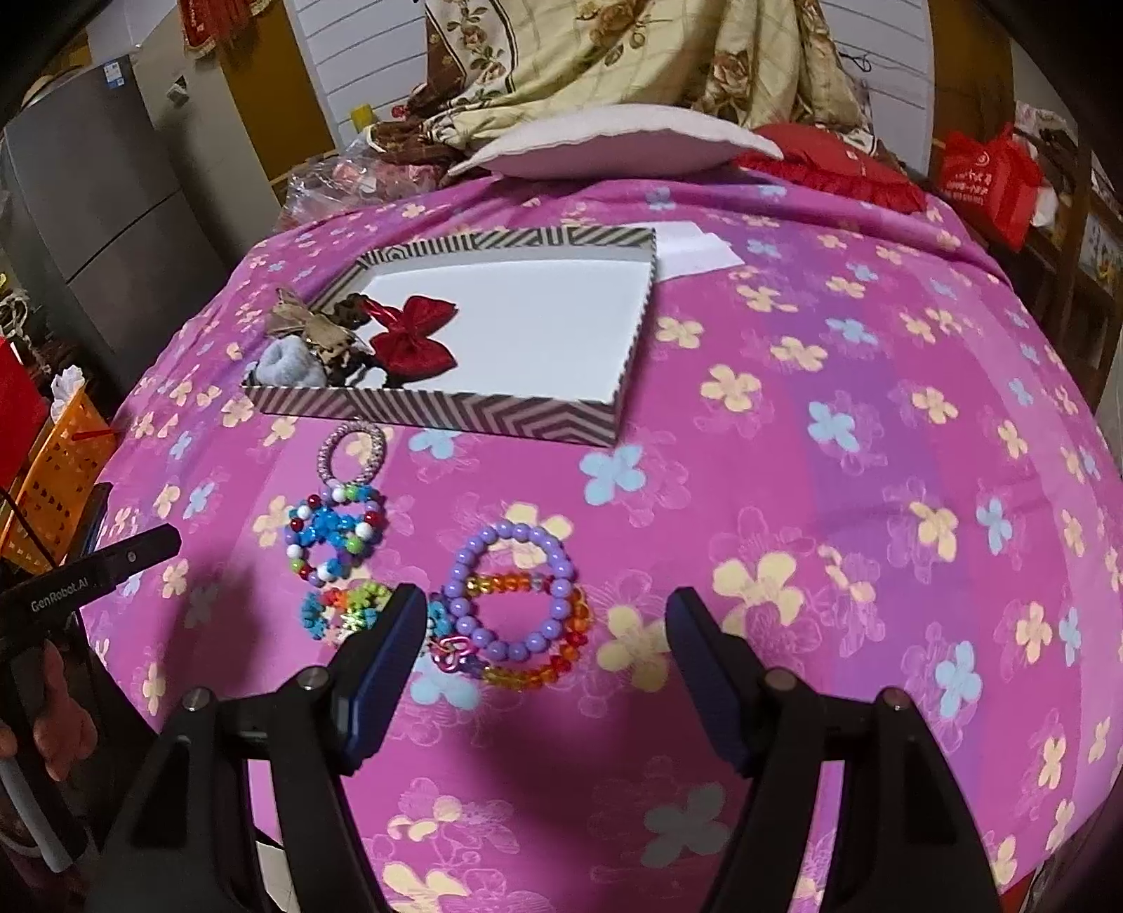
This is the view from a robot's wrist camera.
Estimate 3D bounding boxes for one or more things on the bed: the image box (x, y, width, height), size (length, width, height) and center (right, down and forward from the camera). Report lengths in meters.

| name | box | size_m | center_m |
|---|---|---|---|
| striped box lid | [243, 225, 413, 222] | [0.329, 0.255, 0.032] | [-0.096, -0.124, 0.339] |
| colorful bead bracelet | [284, 482, 101, 106] | [0.067, 0.065, 0.016] | [-0.135, 0.044, 0.226] |

